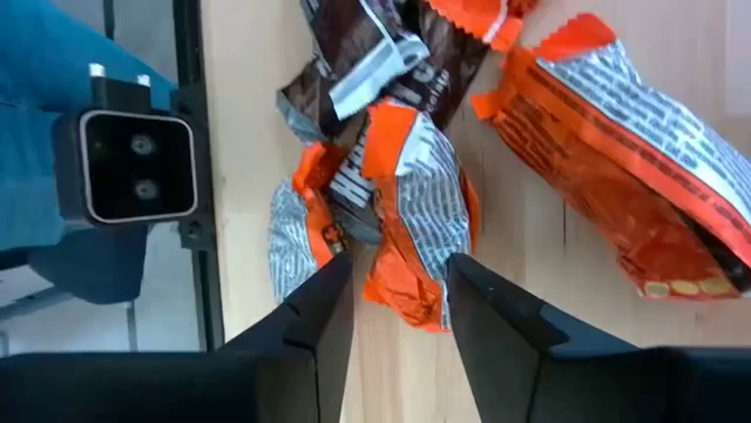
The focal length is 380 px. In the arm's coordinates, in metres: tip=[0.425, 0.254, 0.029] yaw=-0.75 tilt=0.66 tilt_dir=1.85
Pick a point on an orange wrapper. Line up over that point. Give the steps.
Orange wrapper: at (411, 222)
Going straight down, the gripper lands at: (410, 274)
Error right in the image: about 0.002 m
Error up in the image: about 0.015 m
Image right, in the arm's axes = (cos(yaw), sin(yaw)) = (cos(-0.75), sin(-0.75)) = (0.732, -0.682)
Image up, in the arm's axes = (-sin(yaw), cos(yaw)) = (0.682, 0.732)
Move = error right * image right + error up * image up = 0.002 * (0.732, -0.682) + 0.015 * (0.682, 0.732) = (0.012, 0.010) m
Target = tip + move = (0.425, 0.254) + (0.012, 0.010) = (0.437, 0.264) m
Length of the move = sqrt(0.012^2 + 0.010^2) = 0.016 m
Lined up to begin with (within 0.02 m)? 0.016 < 0.02, so yes
